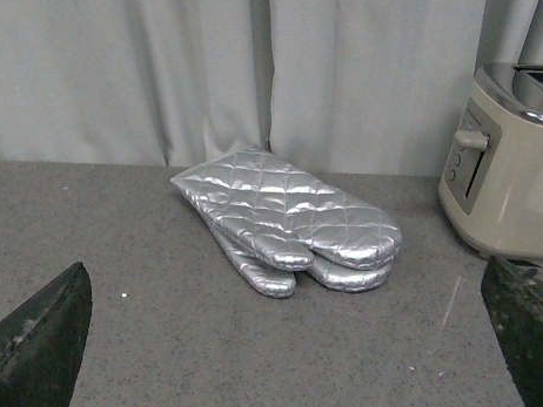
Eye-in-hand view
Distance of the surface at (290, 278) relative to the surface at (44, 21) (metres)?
0.440 m

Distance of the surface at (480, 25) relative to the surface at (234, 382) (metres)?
0.491 m

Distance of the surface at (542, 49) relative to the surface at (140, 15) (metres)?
0.509 m

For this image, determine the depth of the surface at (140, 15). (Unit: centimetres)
57.1 cm

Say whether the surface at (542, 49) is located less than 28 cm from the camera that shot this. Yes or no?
no

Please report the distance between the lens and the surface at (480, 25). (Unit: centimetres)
56.9 cm

